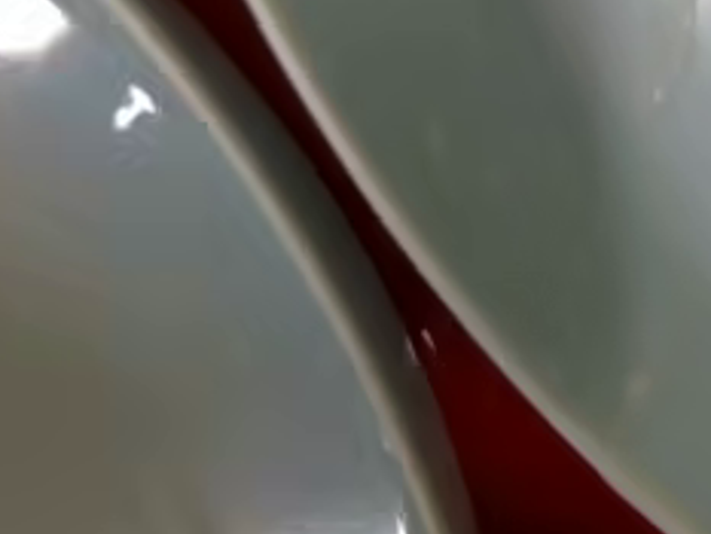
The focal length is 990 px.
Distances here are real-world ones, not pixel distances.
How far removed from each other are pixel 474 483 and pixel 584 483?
10 mm

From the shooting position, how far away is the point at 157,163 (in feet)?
0.29

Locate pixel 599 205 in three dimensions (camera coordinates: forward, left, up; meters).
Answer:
(0.076, -0.019, 0.005)

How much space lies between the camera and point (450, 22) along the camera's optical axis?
0.08 metres

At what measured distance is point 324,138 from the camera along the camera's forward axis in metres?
0.09

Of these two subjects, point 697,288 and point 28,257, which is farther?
point 28,257

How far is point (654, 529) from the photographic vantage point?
0.08m

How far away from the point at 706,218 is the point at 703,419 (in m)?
0.02

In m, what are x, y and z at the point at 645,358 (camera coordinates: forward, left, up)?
(0.077, -0.023, -0.007)

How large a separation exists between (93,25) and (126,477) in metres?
0.04

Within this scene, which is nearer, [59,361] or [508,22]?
[508,22]

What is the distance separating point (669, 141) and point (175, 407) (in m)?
0.05

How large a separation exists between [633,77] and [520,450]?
0.109 ft

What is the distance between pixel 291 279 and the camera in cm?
8.6

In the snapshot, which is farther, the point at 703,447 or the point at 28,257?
the point at 28,257

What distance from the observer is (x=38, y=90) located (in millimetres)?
92

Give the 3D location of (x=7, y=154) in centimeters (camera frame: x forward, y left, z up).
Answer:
(9.6, 3.1, 1.0)

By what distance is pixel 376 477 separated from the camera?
0.09 m

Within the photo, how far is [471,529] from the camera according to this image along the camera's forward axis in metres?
0.09

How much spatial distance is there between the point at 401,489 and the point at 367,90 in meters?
0.04

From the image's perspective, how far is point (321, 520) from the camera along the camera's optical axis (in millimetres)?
93
